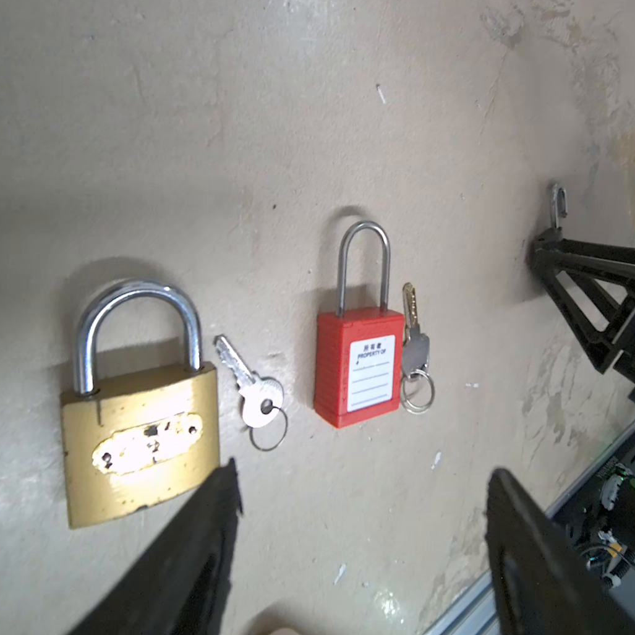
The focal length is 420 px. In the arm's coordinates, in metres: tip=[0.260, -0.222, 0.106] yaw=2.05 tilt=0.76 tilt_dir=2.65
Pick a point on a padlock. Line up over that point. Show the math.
Padlock: pixel (141, 419)
Spot straight below the gripper: (214, 380)
Offset right in the picture: about -0.029 m
Offset up in the picture: about -0.002 m
Picture right, in the arm's axes = (cos(yaw), sin(yaw)) = (cos(2.05), sin(2.05)) = (-0.461, 0.887)
Picture up, in the arm's axes = (-sin(yaw), cos(yaw)) = (-0.887, -0.461)
Move = offset right * picture right + offset up * picture up = -0.029 * (-0.461, 0.887) + (-0.002) * (-0.887, -0.461) = (0.015, -0.025) m
New position = tip + move = (0.260, -0.222) + (0.015, -0.025) = (0.275, -0.247) m
Distance to move = sqrt(0.015^2 + (-0.025)^2) = 0.029 m
Already lined up (within 0.02 m)? 0.029 >= 0.02, so no
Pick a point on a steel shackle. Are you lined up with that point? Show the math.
Steel shackle: pixel (136, 288)
Spot straight below the gripper: (214, 380)
Offset right in the picture: about -0.028 m
Offset up in the picture: about 0.038 m
Picture right, in the arm's axes = (cos(yaw), sin(yaw)) = (cos(2.05), sin(2.05)) = (-0.461, 0.887)
Picture up, in the arm's axes = (-sin(yaw), cos(yaw)) = (-0.887, -0.461)
Move = offset right * picture right + offset up * picture up = -0.028 * (-0.461, 0.887) + 0.038 * (-0.887, -0.461) = (-0.021, -0.042) m
New position = tip + move = (0.260, -0.222) + (-0.021, -0.042) = (0.239, -0.264) m
Distance to move = sqrt((-0.021)^2 + (-0.042)^2) = 0.047 m
Lined up (within 0.02 m)? 0.047 >= 0.02, so no
